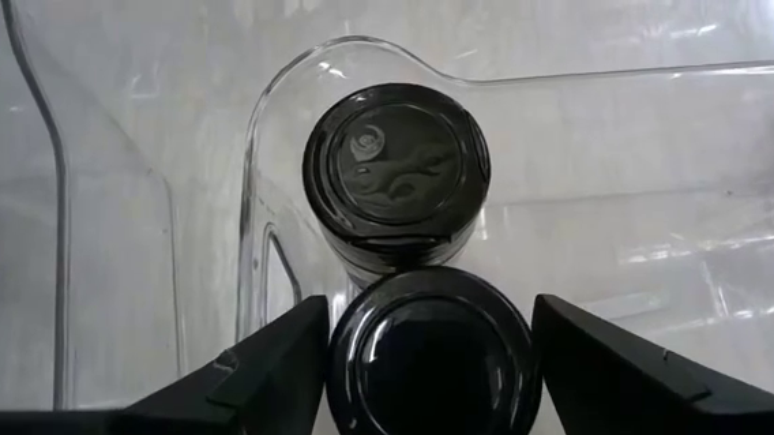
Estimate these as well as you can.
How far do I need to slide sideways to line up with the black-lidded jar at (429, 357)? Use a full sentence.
The arm's lateral step to align the jaws with the black-lidded jar at (429, 357) is 0.4 cm to the left.

